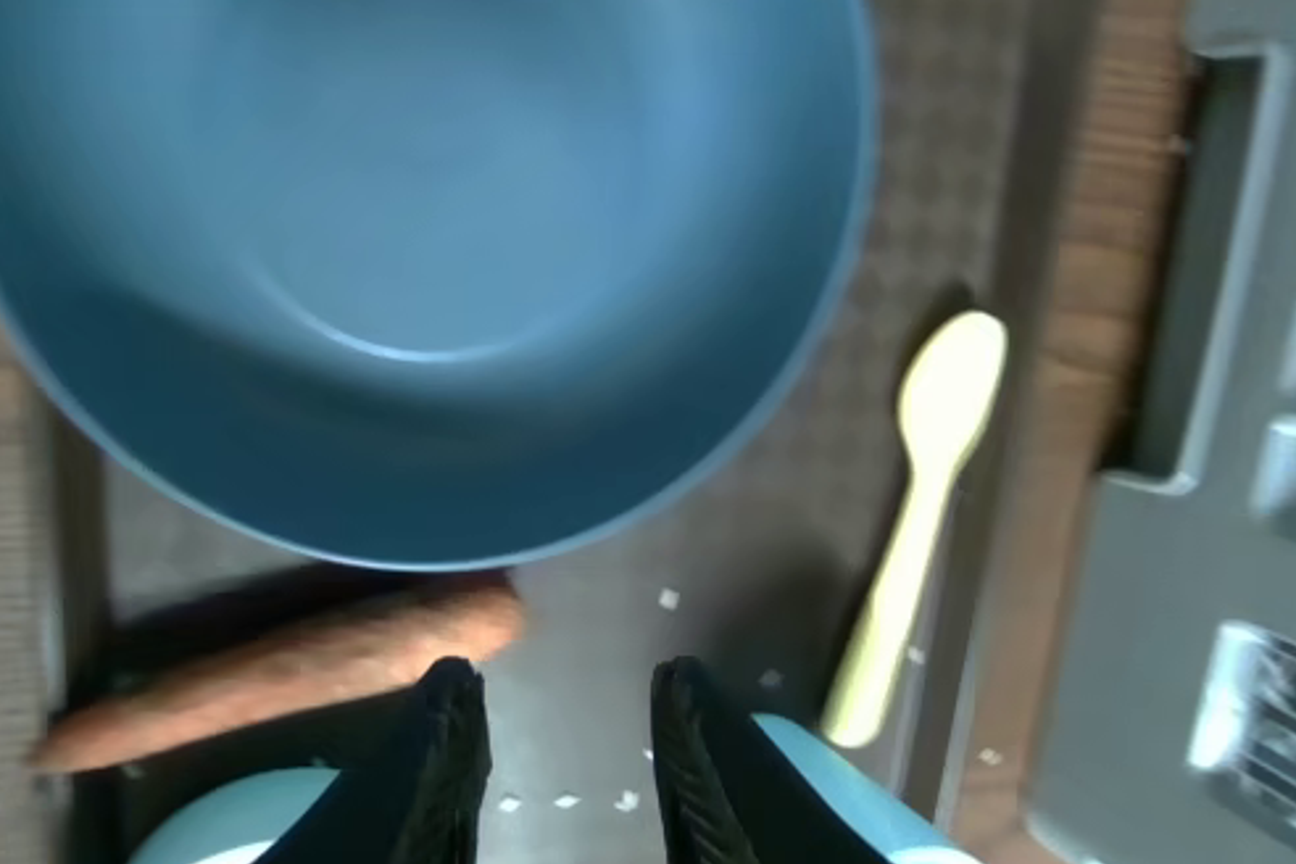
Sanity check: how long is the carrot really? That's around 126 millimetres.
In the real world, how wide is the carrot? It's about 21 millimetres across.
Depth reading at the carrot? It's 228 millimetres away.
